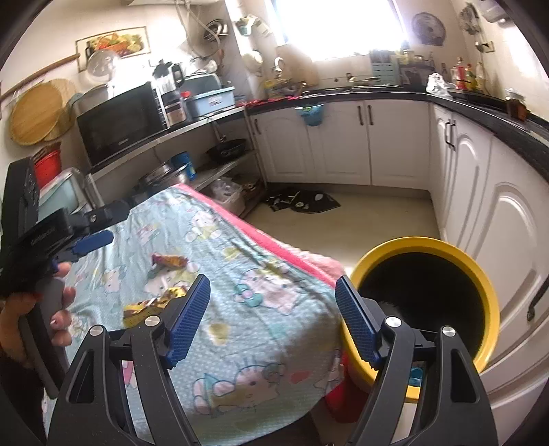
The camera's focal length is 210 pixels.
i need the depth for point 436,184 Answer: Roughly 896 mm from the viewpoint.
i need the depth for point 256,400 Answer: Roughly 181 mm from the viewpoint.
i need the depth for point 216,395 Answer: Roughly 162 mm from the viewpoint.
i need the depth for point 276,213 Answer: Roughly 1510 mm from the viewpoint.
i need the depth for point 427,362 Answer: Roughly 53 mm from the viewpoint.
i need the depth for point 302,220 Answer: Roughly 1370 mm from the viewpoint.
